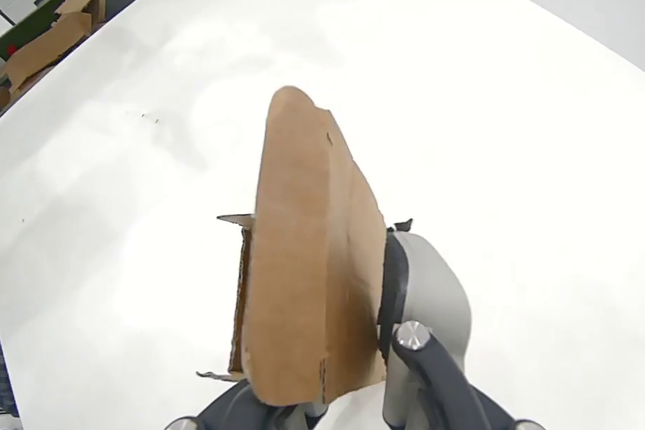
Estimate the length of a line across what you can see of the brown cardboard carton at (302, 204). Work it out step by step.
True size ≈ 7.6 cm
Endpoints: (298, 90), (310, 401)
Size in the image = √((310 − 298)² + (401 − 90)²) = 311 px
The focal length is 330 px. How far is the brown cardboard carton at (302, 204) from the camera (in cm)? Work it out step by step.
Distance = focal length × true size ÷ size in the image = 330 × 7.6 ÷ 311 = 8.1 cm
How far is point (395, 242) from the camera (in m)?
0.109
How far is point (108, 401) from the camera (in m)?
0.261
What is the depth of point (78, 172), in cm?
34.3
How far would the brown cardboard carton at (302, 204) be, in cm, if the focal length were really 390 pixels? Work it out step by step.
Distance = focal length × true size ÷ size in the image = 390 × 7.6 ÷ 311 = 9.5 cm
